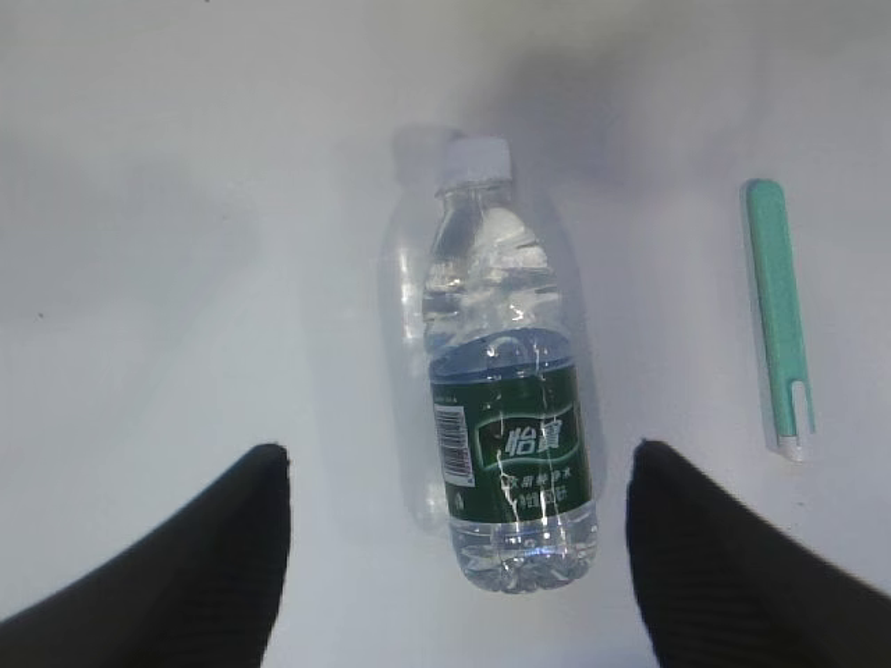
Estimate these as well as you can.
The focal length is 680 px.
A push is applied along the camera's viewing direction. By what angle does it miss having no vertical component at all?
86°
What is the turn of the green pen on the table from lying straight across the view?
83°
